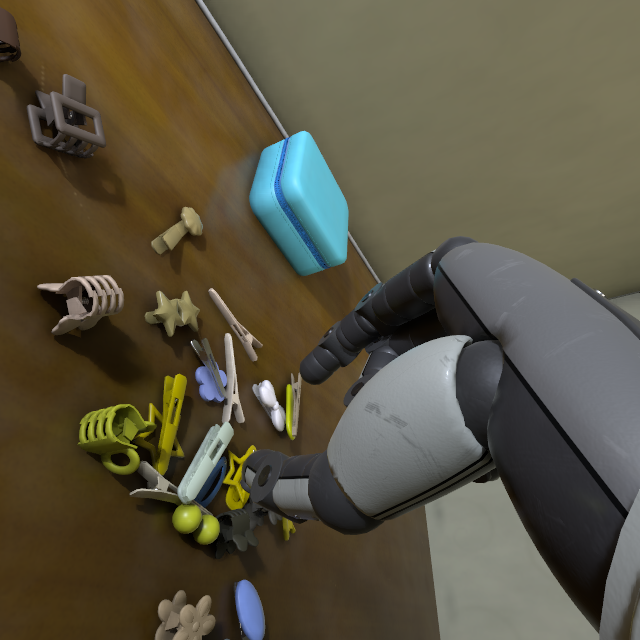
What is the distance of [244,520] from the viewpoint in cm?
24.4

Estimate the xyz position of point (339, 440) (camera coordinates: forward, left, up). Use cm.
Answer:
(9.0, -0.4, -2.4)

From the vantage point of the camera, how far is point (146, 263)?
24.7cm

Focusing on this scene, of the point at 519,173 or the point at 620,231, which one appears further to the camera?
the point at 620,231

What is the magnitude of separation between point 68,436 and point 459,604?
2.008 ft

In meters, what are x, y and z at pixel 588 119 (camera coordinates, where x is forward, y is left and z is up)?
(0.474, -0.277, 0.207)

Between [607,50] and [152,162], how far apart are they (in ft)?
1.371

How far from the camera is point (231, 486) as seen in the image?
259 mm

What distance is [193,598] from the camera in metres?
0.217

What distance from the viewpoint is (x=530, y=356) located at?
2.67 inches

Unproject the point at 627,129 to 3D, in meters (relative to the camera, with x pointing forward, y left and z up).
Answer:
(0.483, -0.324, 0.200)

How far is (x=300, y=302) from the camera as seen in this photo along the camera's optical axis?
415 mm

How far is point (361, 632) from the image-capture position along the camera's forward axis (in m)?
0.358

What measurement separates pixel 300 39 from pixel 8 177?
316 mm

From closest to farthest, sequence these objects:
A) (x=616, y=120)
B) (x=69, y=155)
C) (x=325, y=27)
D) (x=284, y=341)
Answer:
(x=69, y=155) < (x=284, y=341) < (x=325, y=27) < (x=616, y=120)

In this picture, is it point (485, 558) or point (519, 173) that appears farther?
point (485, 558)

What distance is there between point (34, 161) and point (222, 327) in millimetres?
135

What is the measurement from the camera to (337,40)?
41.2 cm

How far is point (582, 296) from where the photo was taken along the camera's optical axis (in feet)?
0.256

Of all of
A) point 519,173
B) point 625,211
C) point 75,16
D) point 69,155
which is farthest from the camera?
point 625,211

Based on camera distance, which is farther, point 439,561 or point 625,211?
point 439,561

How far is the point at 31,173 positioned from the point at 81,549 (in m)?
0.156

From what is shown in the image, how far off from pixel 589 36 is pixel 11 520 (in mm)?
534
